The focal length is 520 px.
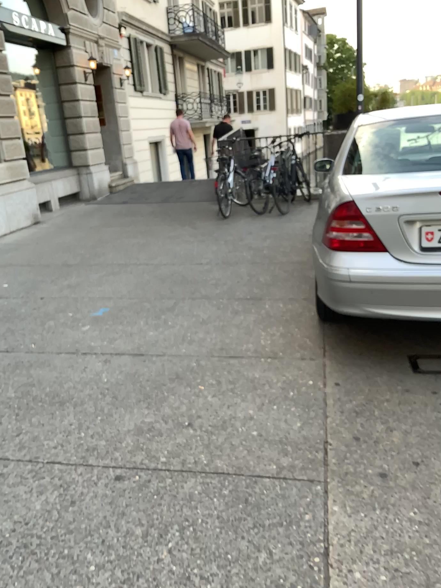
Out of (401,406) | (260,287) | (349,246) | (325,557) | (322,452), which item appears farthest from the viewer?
(260,287)

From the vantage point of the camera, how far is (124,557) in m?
1.78

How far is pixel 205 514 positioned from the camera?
6.38 feet

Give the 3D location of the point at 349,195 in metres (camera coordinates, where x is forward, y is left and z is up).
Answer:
(2.75, -0.69, 0.52)

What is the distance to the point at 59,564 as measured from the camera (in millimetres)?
1767

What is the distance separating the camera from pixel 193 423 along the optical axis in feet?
8.35

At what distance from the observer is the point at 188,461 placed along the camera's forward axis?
226 centimetres

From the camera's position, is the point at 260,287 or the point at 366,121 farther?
the point at 260,287

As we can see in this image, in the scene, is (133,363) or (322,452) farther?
(133,363)

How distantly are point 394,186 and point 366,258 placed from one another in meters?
0.40

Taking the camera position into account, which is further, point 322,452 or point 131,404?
point 131,404

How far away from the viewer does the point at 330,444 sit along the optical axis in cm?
231

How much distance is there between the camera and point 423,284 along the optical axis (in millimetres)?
2593

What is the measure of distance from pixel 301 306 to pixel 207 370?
48.9 inches

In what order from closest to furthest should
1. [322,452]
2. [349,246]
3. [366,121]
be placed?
[322,452] < [349,246] < [366,121]

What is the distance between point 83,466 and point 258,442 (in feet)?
2.57

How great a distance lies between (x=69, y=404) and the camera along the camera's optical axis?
2.79 meters

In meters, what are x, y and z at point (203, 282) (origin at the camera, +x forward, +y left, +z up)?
(4.75, 0.16, 0.11)

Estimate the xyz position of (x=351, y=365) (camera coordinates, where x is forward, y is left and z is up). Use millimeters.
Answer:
(3030, -770, -423)

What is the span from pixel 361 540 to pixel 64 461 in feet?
4.25

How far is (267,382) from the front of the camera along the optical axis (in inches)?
114

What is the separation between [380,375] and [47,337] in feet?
7.56

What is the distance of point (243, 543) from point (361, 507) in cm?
47
